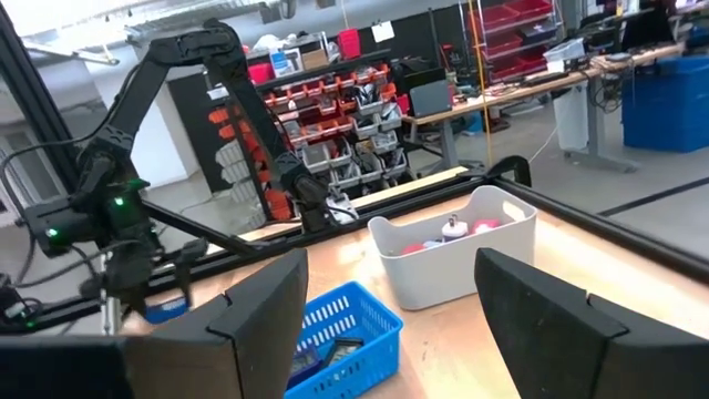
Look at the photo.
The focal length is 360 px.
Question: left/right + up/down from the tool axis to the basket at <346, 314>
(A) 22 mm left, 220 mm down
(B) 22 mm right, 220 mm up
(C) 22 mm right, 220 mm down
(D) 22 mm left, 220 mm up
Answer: A

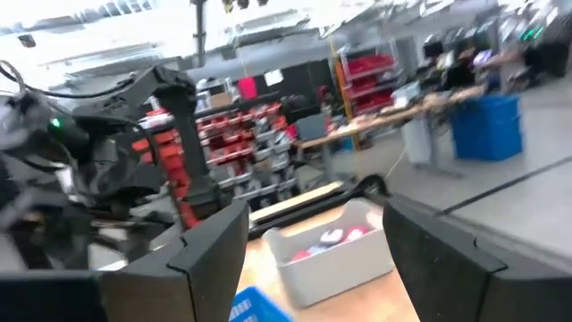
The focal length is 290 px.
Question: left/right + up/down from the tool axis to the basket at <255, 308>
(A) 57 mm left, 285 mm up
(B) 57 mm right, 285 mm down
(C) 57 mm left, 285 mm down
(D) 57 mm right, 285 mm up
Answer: C

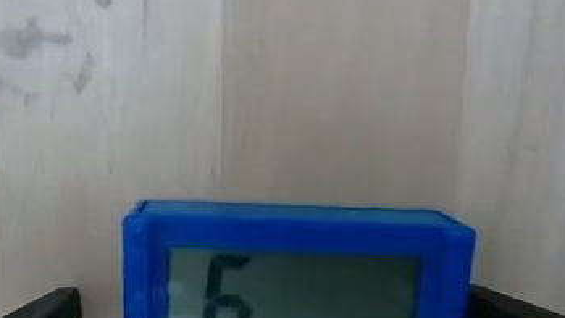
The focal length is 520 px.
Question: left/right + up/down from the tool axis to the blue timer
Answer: 2 mm right, 8 mm up

